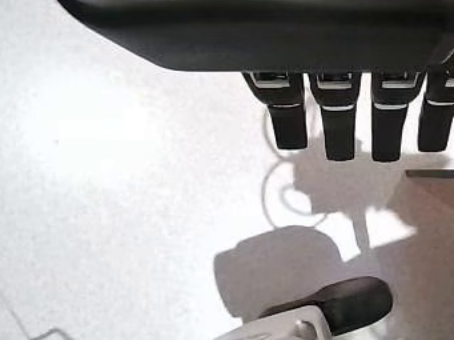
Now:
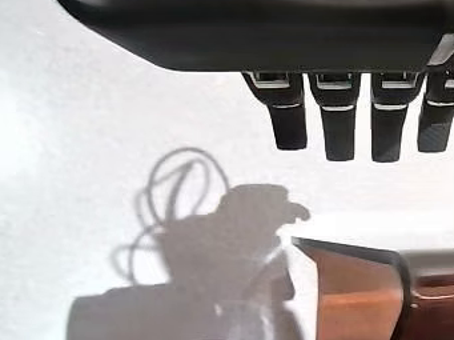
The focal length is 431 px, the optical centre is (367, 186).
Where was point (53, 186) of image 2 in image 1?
[191, 165]
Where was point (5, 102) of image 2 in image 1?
[131, 99]
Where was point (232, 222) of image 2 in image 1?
[350, 166]
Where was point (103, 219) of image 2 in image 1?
[239, 186]
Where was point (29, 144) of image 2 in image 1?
[161, 133]
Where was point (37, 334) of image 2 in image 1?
[215, 293]
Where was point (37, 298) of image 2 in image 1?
[207, 264]
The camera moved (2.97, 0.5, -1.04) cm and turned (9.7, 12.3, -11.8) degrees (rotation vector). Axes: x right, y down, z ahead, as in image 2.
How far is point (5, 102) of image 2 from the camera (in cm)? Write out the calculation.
Match in image 1: (131, 99)
Lens distortion: small
With the camera's turn undone = (131, 99) rotated by (-9.7, -12.3, 11.8) degrees = (23, 104)
Parallax in x = 23 - 5 = 18 px
Pixels from centre = 23 - 367 = -344 px
Depth = (focal length * move right - pixels from centre * move ahead) / parallax = (431 * 2.97 - (-344) * (-1.04)) / 18 = (1280.07 - 357.76) / 18 = 922.31 / 18 = 51.2 cm
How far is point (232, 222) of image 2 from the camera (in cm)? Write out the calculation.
Match in image 1: (350, 166)
Lens distortion: small
With the camera's turn undone = (350, 166) rotated by (-9.7, -12.3, 11.8) degrees = (252, 227)
Parallax in x = 252 - 232 = 20 px
Pixels from centre = 252 - 367 = -115 px
Depth = (focal length * move right - pixels from centre * move ahead) / parallax = (431 * 2.97 - (-115) * (-1.04)) / 20 = (1280.07 - 119.6) / 20 = 1160.47 / 20 = 58.0 cm
